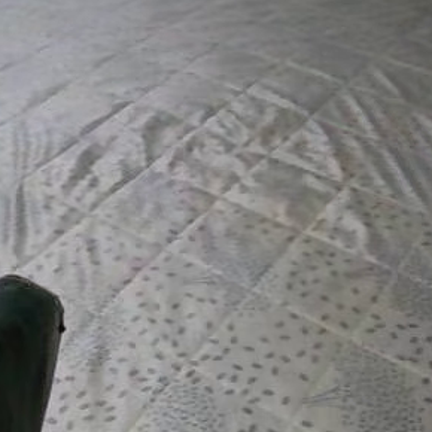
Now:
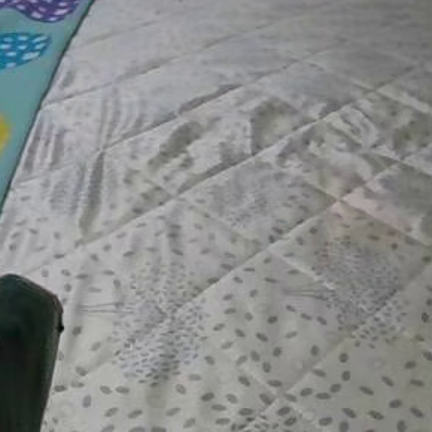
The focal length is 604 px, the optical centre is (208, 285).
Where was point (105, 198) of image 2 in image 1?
[30, 225]
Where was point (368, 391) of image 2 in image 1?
[250, 349]
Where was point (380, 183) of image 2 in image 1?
[252, 178]
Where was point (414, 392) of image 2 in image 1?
[283, 344]
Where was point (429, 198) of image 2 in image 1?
[291, 186]
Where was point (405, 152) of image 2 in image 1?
[271, 147]
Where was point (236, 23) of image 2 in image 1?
[120, 38]
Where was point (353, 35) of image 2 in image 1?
[223, 37]
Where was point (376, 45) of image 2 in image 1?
[243, 46]
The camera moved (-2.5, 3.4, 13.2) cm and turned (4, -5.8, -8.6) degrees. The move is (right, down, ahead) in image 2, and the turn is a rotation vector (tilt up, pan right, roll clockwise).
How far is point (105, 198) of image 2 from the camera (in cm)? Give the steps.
Same point in image 1: (30, 225)
Lens distortion: small
Without the rotation = (30, 225) rotated by (-4, 5.8, 8.6) degrees = (103, 247)
Parallax in y = 247 − 198 = 49 px
Pixels from centre = 247 − 285 = -38 px
Depth = (focal length × move down − pixels from centre × move ahead) / parallax = (604 × 3.4 − (-38) × 13.2) / 49 = (2053.6 − (-501.6)) / 49 = 2555.2 / 49 = 52.1 cm
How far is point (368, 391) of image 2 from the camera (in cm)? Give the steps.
Same point in image 1: (250, 349)
Lens distortion: small
Without the rotation = (250, 349) rotated by (-4, 5.8, 8.6) degrees = (299, 403)
Parallax in x = 299 − 368 = -69 px
Pixels from centre = 299 − 208 = 91 px
Depth = (focal length × move right − pixels from centre × move ahead) / parallax = (604 × (-2.5) − 91 × 13.2) / (-69) = (-1510 − 1201.2) / (-69) = -2711.2 / (-69) = 39.3 cm
